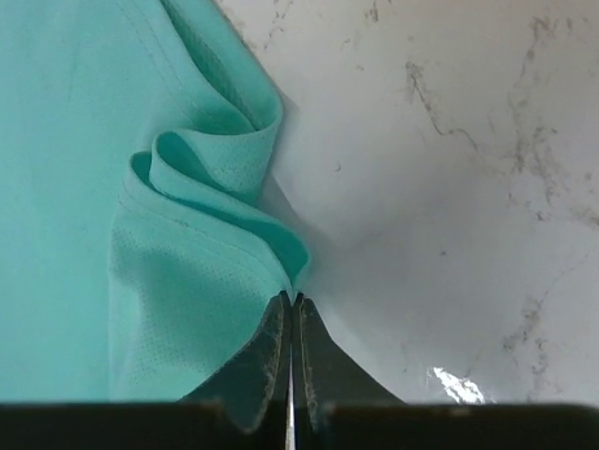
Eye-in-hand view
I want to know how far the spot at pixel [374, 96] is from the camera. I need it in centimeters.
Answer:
14.1 centimeters.
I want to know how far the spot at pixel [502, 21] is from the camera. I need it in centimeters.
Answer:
12.3 centimeters.
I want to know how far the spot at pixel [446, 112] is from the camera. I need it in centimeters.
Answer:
13.3 centimeters.
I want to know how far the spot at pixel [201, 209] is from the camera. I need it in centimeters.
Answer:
16.4 centimeters.
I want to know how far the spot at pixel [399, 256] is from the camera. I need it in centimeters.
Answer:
14.6 centimeters.
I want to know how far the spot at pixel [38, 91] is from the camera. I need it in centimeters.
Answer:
20.2 centimeters.
